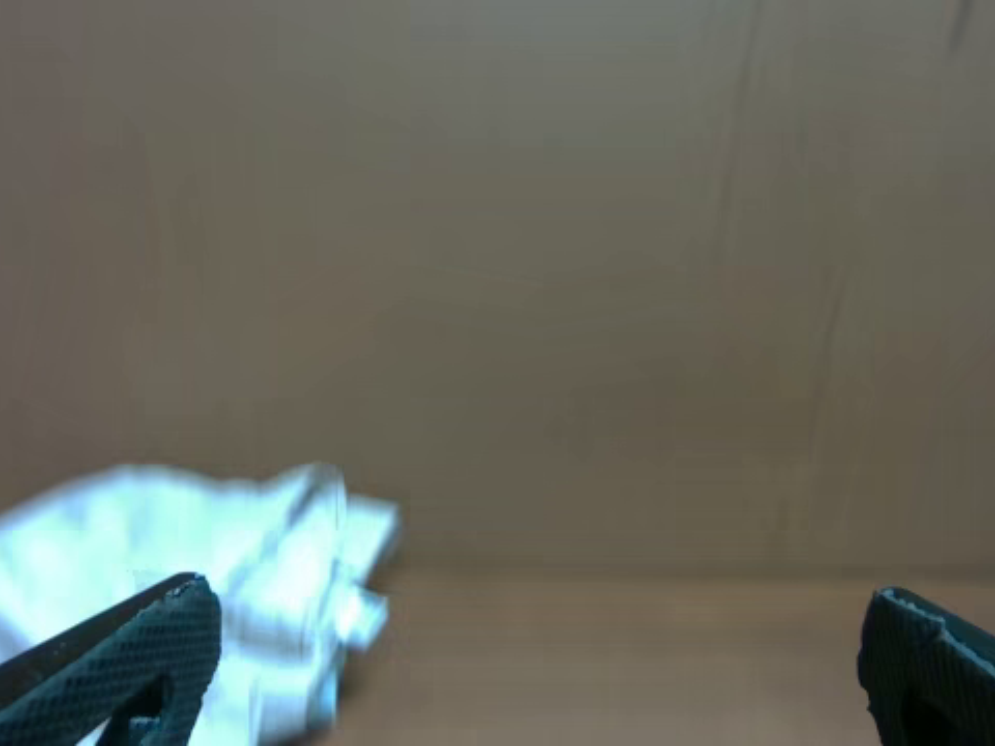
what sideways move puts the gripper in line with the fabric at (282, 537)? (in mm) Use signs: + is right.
-186
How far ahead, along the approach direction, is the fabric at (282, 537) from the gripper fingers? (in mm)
305
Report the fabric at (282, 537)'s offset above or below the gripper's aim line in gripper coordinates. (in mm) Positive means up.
-241
